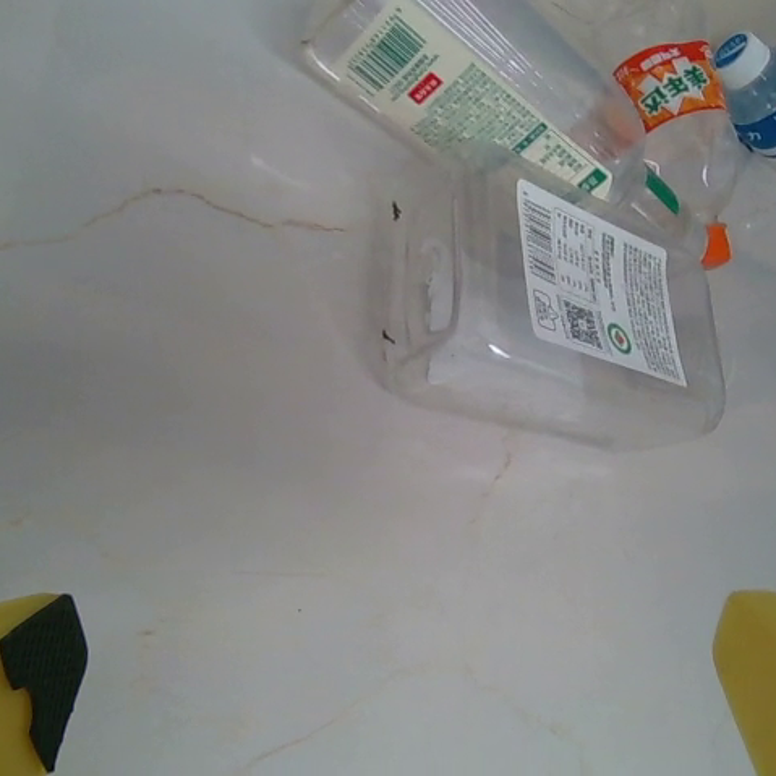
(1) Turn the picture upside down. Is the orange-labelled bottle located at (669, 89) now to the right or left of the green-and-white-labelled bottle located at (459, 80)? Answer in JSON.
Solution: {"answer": "left"}
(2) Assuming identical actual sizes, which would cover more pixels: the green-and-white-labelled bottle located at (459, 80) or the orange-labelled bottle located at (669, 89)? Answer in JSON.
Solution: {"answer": "the green-and-white-labelled bottle"}
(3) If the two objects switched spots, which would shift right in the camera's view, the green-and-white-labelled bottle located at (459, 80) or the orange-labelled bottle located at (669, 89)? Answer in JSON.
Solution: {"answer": "the green-and-white-labelled bottle"}
